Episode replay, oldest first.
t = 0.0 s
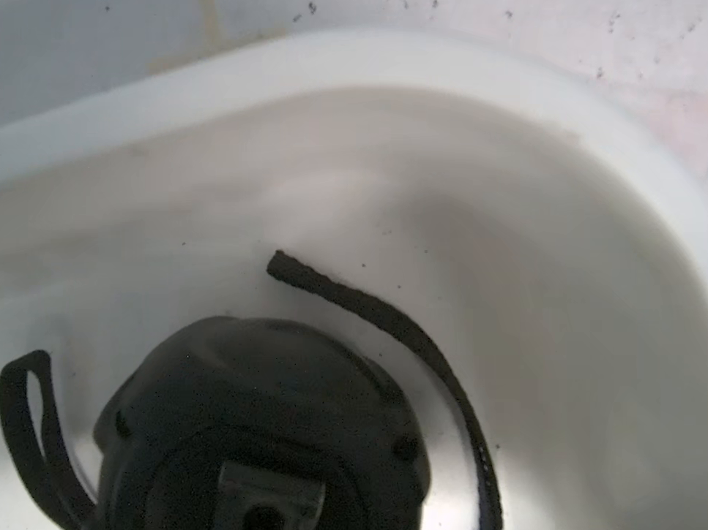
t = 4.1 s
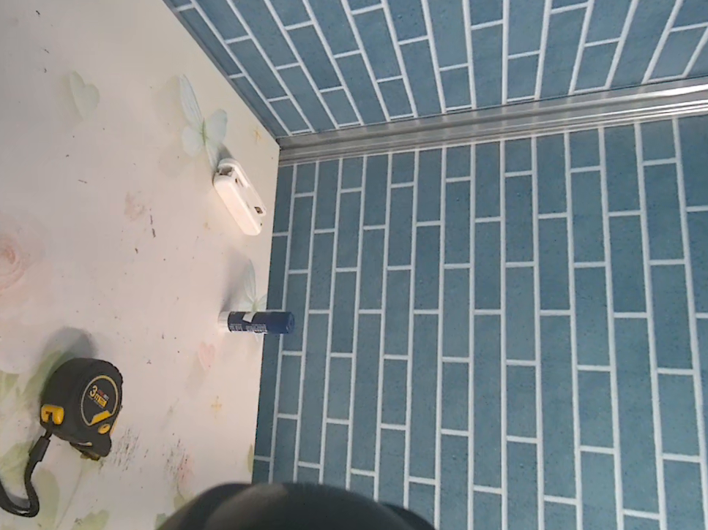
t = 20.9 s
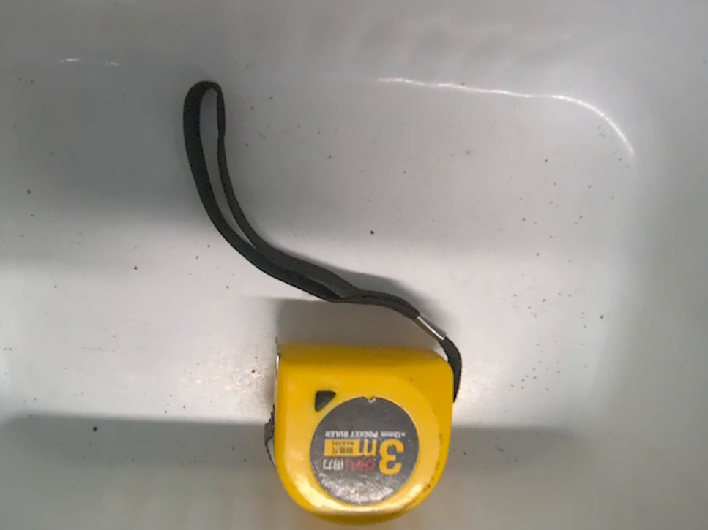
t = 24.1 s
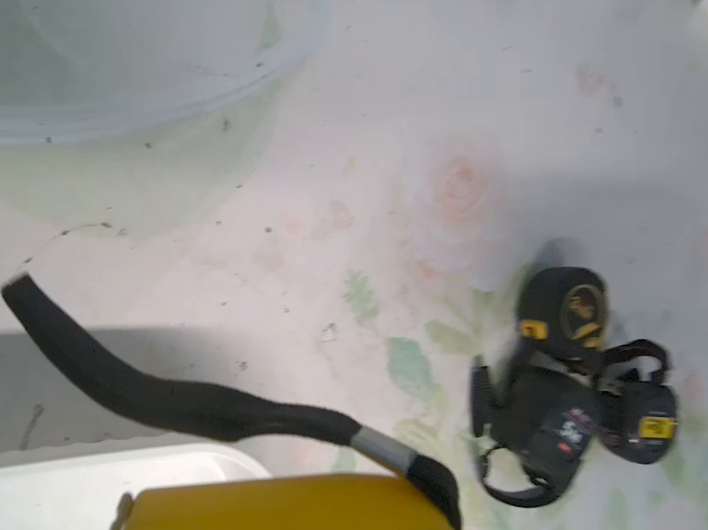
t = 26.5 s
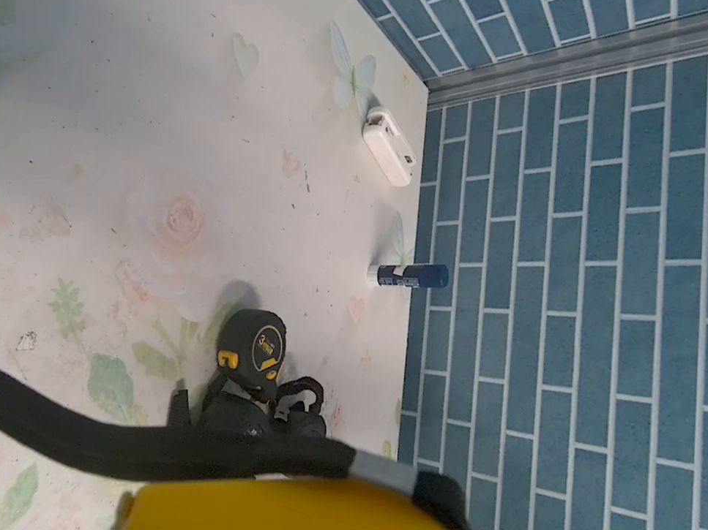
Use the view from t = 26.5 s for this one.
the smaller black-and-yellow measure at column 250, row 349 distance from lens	15.6 inches.
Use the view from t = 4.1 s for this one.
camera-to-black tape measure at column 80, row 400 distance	13.7 inches.
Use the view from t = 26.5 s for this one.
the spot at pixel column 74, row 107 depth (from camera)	11.8 inches.
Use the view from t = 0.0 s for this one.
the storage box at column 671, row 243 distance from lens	2.4 inches.
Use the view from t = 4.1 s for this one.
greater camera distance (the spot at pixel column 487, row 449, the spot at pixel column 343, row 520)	The spot at pixel column 487, row 449.
